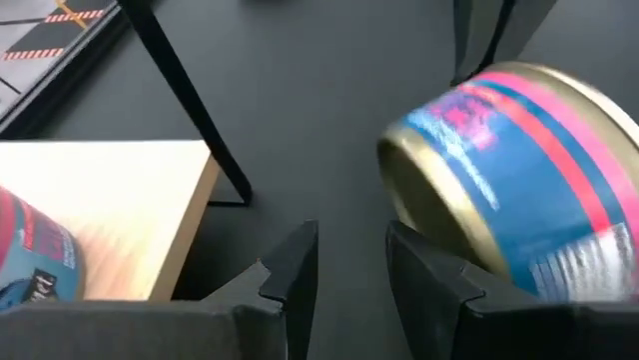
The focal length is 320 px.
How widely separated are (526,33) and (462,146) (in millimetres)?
59

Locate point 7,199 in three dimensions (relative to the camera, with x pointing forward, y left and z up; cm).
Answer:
(10.0, 9.8, -0.5)

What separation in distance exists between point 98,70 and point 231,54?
13.3cm

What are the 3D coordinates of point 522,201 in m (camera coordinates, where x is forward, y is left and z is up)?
(0.076, -0.047, -0.004)

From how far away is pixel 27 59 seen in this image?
7.485 feet

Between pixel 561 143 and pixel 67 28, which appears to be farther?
pixel 67 28

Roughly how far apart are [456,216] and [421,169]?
0.016 meters

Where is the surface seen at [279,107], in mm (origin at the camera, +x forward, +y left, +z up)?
(228, 30, 53)

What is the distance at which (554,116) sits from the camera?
79mm

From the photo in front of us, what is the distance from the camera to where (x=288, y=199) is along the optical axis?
18.1cm

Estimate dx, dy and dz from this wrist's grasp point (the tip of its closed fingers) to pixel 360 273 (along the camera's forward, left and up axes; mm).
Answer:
(40, -8, -23)

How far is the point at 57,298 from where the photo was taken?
4.15 inches

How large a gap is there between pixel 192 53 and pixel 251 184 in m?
0.171

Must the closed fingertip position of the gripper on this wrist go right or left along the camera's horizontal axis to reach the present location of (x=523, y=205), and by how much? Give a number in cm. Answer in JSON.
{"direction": "right", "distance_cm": 3.7}

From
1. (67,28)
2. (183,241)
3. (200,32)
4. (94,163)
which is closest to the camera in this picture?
(183,241)

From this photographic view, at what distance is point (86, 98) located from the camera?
0.274 meters

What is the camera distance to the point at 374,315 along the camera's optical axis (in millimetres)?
138

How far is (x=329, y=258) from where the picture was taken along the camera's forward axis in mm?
157

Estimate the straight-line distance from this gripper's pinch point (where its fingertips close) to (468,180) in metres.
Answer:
0.044

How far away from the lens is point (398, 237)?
0.091 meters

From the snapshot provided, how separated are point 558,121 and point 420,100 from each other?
13.6cm

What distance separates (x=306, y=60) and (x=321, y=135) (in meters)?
0.084

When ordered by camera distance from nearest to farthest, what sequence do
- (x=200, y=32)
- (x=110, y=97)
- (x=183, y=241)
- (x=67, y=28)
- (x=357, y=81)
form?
1. (x=183, y=241)
2. (x=357, y=81)
3. (x=110, y=97)
4. (x=200, y=32)
5. (x=67, y=28)

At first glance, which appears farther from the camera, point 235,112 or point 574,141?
point 235,112

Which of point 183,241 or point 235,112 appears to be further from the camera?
point 235,112

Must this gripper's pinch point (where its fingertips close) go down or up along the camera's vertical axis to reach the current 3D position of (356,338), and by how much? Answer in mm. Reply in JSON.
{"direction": "down", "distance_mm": 45}

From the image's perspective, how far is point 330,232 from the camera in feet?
0.540
